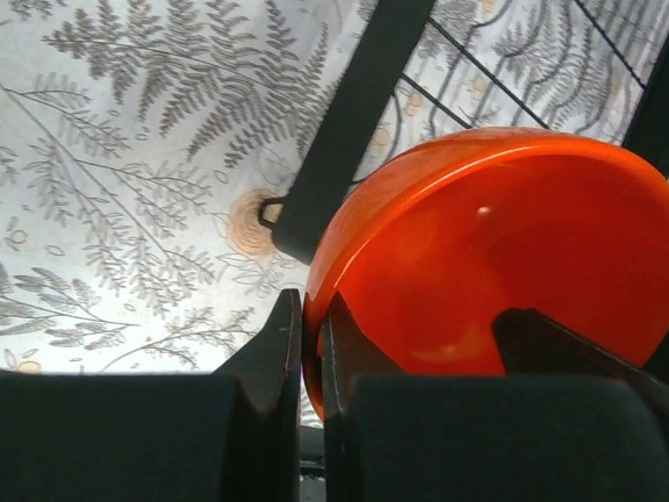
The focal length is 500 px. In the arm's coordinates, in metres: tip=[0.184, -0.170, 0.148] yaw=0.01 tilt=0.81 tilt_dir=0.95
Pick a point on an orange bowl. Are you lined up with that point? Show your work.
Orange bowl: at (515, 217)
Going straight down, the gripper lands at: (179, 211)
Offset right in the picture ~ 0.064 m
Offset up in the picture ~ 0.020 m
Picture right, in the arm's axes = (cos(yaw), sin(yaw)) = (cos(0.01), sin(0.01)) = (1.000, 0.010)
Picture up, in the arm's axes = (-sin(yaw), cos(yaw)) = (-0.010, 1.000)
Move = offset right * picture right + offset up * picture up = 0.064 * (1.000, 0.010) + 0.020 * (-0.010, 1.000) = (0.064, 0.021) m
Goal = tip + move = (0.184, -0.170) + (0.064, 0.021) = (0.248, -0.149) m
Length of the move = sqrt(0.064**2 + 0.021**2) = 0.067 m
Lined up (within 0.02 m)? 0.067 >= 0.02, so no
